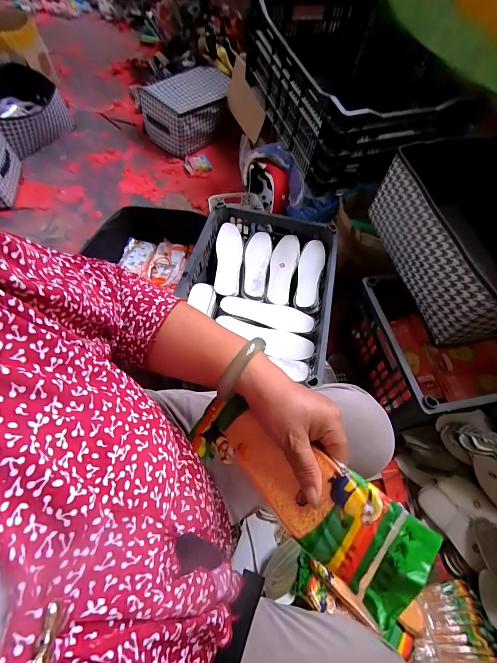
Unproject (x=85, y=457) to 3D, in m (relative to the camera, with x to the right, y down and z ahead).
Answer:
(-0.101, 0.078, 0.196)

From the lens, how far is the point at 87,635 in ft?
0.543

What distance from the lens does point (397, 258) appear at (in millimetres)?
741

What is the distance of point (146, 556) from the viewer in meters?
0.202

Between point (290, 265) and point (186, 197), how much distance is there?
801 millimetres

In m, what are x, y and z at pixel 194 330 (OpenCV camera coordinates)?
(-0.056, -0.001, 0.326)

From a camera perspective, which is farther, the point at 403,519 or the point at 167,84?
the point at 167,84

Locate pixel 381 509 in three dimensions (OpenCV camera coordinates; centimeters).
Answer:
(10.6, 14.1, 24.6)

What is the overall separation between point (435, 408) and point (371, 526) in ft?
1.410

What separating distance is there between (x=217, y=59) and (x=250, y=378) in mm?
1731

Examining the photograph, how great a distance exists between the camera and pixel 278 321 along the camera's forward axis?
0.738m

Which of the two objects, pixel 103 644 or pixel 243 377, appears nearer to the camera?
pixel 103 644

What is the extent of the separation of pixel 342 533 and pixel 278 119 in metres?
1.043

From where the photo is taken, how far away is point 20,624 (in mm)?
136

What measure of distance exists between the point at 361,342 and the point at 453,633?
60.6 centimetres

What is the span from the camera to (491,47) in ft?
2.608

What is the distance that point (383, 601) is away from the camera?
231 mm

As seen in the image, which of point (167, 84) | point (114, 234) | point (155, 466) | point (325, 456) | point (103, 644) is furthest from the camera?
point (167, 84)

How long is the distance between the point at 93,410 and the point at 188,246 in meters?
0.918

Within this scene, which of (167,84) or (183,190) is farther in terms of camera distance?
(167,84)

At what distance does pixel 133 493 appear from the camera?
0.692 ft

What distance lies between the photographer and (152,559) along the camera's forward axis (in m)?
0.205

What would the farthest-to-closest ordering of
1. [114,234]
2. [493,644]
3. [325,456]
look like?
[114,234] > [493,644] > [325,456]
